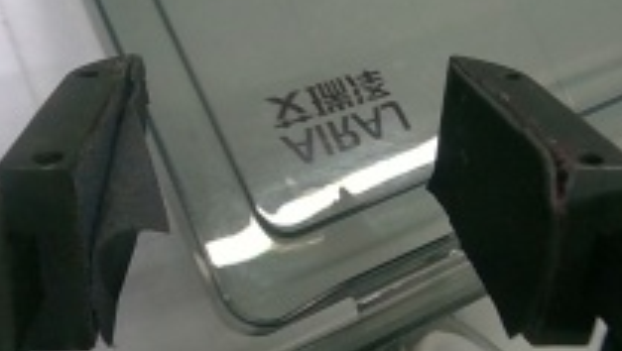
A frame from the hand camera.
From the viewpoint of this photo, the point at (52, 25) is 5 inches away.
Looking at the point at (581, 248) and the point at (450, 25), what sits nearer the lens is the point at (581, 248).
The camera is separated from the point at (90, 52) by 5 inches.
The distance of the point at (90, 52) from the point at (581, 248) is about 4 inches.
